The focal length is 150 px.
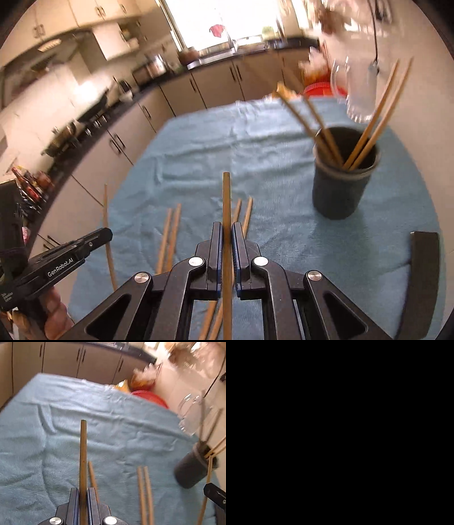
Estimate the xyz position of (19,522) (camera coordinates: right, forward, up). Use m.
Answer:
(-0.125, 0.143, -0.122)

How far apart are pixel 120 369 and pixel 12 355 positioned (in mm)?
1119

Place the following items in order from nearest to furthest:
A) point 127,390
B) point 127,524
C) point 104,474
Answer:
1. point 127,524
2. point 104,474
3. point 127,390

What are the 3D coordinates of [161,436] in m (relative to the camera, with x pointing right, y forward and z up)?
(0.153, 0.443, -0.005)

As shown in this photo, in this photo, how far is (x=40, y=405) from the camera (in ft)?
1.130

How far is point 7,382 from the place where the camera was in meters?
1.195

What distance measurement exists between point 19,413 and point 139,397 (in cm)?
45.8

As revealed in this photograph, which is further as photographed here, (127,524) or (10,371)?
(10,371)

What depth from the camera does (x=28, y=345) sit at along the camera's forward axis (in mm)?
1077

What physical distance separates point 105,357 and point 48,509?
1.404 metres

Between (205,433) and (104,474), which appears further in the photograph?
(205,433)

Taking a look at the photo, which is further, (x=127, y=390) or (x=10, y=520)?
(x=127, y=390)

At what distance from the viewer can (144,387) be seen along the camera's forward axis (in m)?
1.286

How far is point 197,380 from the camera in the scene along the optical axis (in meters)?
0.760

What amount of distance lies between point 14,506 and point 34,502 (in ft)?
0.106

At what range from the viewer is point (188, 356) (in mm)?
809

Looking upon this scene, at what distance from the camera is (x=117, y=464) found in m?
0.293

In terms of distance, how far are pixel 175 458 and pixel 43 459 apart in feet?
1.126

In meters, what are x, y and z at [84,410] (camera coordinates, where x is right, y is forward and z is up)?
(-0.075, 0.389, 0.062)

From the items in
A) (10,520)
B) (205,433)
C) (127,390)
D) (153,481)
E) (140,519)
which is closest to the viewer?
(10,520)

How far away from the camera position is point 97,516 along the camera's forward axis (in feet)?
0.259

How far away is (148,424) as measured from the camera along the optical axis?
1.511 ft

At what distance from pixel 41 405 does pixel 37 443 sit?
5.38 inches
